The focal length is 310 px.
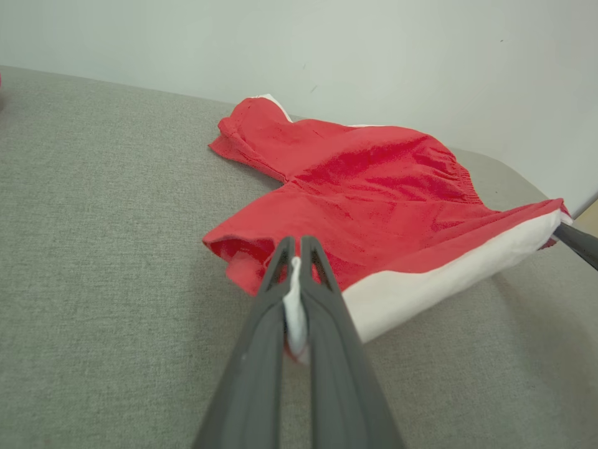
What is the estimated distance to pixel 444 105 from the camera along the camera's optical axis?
2.312 ft

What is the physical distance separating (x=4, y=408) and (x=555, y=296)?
17.33 inches

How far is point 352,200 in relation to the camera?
282mm

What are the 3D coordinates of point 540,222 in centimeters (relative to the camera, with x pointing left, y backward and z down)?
(-18.1, -22.7, -0.1)

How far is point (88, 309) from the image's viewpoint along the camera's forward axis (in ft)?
0.53

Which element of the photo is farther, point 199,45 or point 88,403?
point 199,45

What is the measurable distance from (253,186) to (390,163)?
15.6 centimetres

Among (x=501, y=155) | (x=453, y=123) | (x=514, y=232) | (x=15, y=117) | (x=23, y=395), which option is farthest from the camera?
(x=501, y=155)

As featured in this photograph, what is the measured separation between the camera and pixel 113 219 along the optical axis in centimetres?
20.1

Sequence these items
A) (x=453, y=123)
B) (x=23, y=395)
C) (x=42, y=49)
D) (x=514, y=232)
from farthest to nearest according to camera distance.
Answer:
(x=453, y=123) > (x=42, y=49) > (x=514, y=232) > (x=23, y=395)

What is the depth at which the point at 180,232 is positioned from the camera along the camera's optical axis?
21.1 cm

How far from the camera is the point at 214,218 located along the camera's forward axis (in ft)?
0.75

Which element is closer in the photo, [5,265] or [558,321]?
[5,265]

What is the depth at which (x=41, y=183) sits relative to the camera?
203mm

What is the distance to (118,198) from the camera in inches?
8.43

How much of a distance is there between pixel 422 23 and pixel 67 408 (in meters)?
0.72

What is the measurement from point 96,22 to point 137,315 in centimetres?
50.1

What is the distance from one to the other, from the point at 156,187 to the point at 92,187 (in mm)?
43

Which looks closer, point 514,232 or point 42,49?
point 514,232

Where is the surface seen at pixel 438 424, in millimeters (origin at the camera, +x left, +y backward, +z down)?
(-83, -183, 120)

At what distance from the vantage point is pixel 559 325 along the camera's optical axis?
287mm

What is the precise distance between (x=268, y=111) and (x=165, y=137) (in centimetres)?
11.3

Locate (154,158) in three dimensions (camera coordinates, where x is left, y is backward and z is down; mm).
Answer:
(125, -257, -57)
